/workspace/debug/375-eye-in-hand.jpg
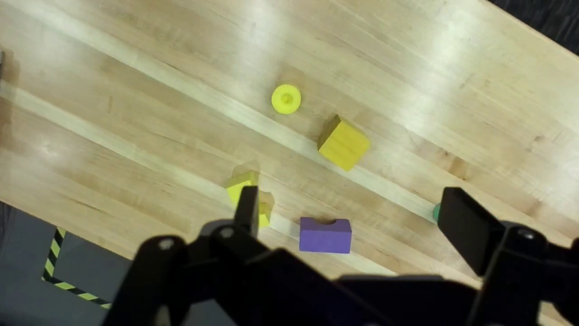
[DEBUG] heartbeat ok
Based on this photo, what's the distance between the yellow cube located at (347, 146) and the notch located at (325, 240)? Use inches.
5.9in

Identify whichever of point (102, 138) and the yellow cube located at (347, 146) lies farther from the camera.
point (102, 138)

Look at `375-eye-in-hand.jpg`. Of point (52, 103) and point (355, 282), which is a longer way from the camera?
point (52, 103)

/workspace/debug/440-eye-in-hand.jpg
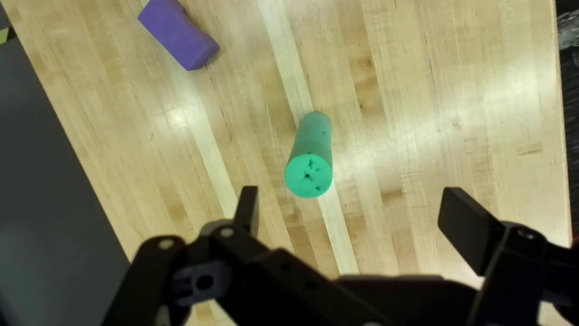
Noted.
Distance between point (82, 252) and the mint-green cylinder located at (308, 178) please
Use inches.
80.1in

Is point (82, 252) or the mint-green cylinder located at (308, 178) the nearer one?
the mint-green cylinder located at (308, 178)

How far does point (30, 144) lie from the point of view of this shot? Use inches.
65.4in

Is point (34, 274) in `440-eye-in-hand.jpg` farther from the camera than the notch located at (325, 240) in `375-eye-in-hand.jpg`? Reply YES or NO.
YES

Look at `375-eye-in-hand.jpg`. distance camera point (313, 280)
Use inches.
3.3in

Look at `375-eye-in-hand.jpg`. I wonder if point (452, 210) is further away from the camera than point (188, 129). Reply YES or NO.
NO

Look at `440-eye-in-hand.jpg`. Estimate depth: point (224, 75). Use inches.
15.8in

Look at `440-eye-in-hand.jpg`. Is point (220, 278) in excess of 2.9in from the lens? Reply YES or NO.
YES

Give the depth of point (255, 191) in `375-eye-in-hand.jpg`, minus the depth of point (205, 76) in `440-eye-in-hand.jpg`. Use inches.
-10.0in

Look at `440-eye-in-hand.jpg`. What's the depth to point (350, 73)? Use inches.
15.0in

